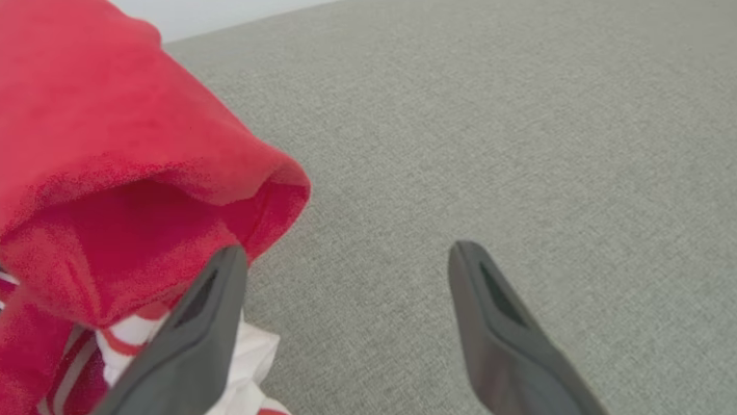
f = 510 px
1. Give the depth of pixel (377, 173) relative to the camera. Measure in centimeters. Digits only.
27.0
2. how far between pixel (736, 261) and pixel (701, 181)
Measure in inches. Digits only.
2.2
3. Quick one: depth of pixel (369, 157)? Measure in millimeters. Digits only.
277
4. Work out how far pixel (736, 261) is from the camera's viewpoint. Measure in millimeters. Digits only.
257
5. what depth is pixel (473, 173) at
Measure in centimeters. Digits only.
27.8
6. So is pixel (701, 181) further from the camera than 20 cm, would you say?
Yes
